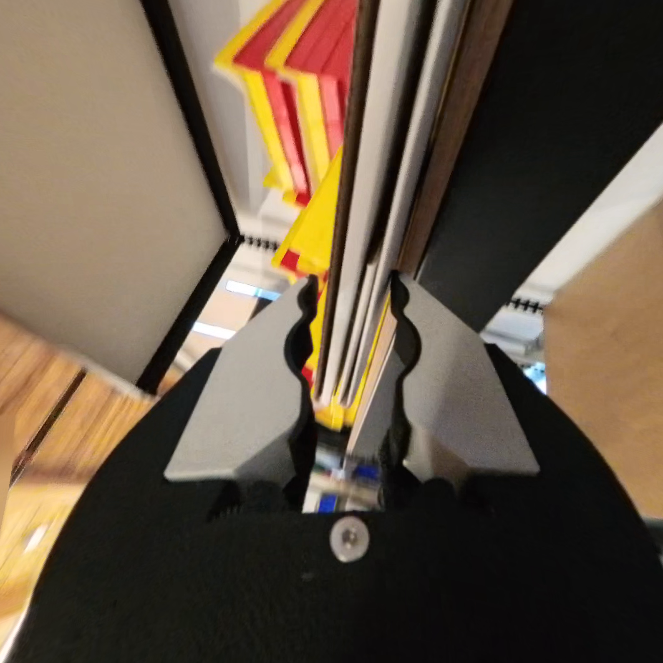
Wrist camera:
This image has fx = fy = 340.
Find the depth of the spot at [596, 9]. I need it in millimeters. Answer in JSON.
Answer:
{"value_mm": 72}
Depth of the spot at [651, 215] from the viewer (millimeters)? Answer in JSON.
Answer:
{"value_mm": 677}
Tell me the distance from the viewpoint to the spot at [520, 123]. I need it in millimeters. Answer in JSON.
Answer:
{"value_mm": 101}
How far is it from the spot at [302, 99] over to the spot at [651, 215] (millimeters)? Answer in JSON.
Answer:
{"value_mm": 795}
